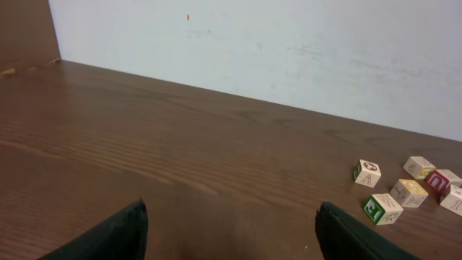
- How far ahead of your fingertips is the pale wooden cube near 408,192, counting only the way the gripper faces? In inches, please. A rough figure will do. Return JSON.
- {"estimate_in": 8}
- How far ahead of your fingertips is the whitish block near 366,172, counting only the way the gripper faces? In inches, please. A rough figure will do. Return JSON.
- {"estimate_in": 9}
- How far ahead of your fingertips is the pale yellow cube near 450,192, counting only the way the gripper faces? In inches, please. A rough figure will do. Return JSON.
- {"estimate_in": 8}
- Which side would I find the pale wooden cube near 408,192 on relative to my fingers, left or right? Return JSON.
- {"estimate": "right"}
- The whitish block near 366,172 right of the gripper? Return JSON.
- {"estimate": true}
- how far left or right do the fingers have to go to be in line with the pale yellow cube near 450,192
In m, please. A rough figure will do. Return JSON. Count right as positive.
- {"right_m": 0.34}
